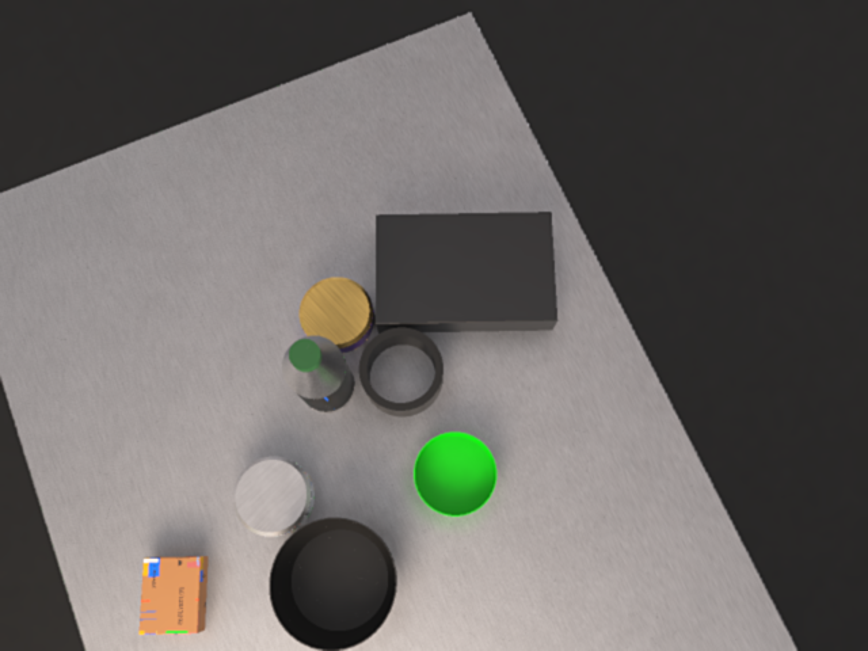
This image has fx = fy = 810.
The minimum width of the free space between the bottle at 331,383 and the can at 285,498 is 6 cm.
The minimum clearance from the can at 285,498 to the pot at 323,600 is 1 cm.
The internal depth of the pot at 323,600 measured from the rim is 6 cm.
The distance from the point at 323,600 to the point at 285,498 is 12 cm.
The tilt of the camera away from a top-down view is 14°.
